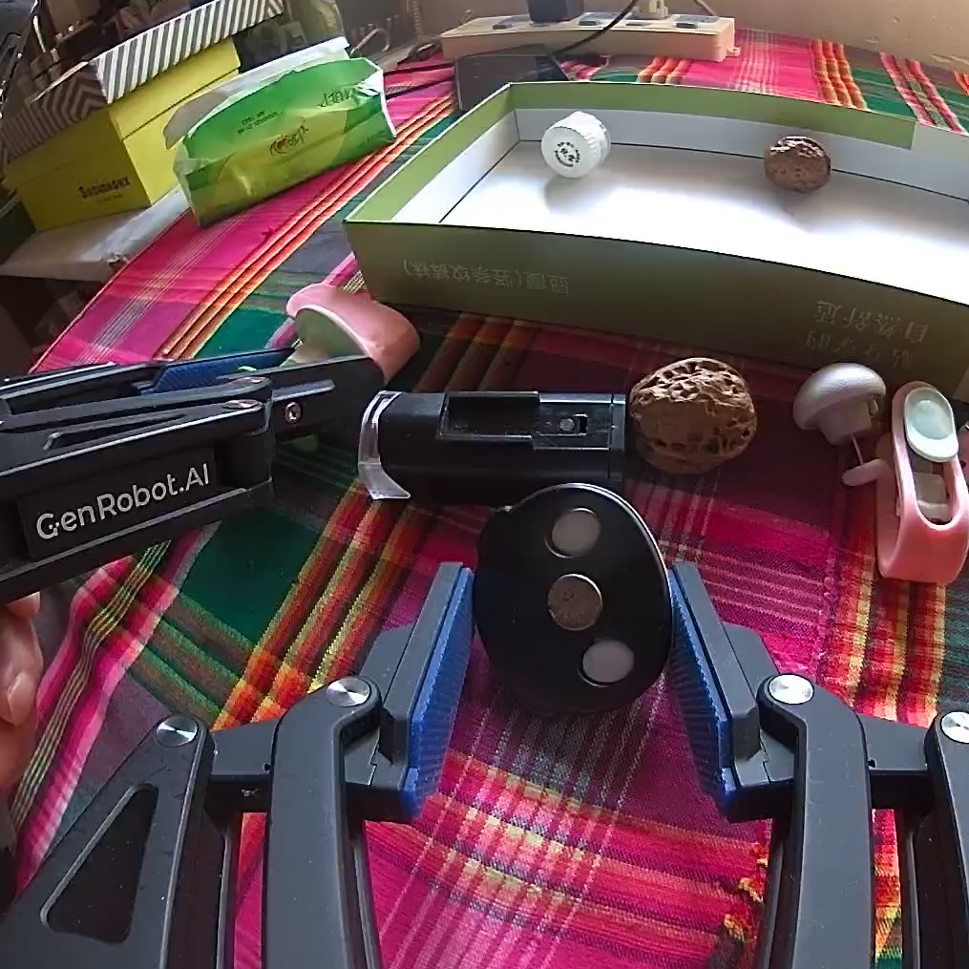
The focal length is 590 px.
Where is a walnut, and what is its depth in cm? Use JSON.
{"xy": [695, 413], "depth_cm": 12.9}
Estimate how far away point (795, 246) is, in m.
0.203
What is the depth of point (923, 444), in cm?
11.8
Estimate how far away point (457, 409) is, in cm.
14.1
